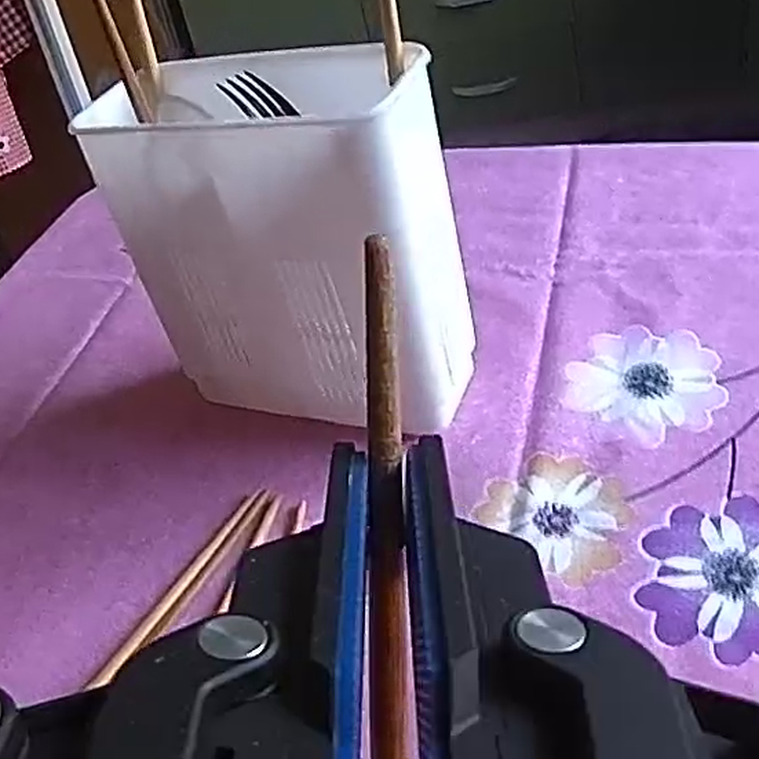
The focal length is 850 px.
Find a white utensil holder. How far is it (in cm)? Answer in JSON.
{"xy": [244, 219], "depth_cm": 32.2}
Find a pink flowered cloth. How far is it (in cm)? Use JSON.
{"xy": [726, 405], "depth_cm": 34.0}
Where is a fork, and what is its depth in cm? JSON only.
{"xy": [252, 94], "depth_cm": 34.7}
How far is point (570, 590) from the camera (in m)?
0.287
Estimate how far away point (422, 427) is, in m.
0.363
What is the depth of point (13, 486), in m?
0.396
